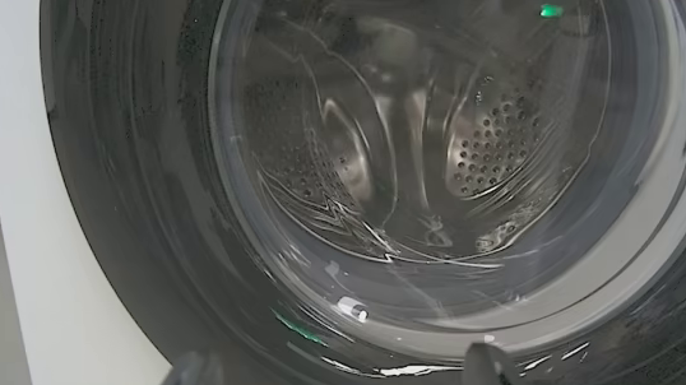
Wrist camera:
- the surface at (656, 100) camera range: 41.2 cm
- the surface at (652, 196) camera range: 42.1 cm
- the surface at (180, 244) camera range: 41.0 cm
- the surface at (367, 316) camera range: 45.1 cm
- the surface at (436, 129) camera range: 44.9 cm
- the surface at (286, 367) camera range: 43.4 cm
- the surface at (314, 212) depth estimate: 45.6 cm
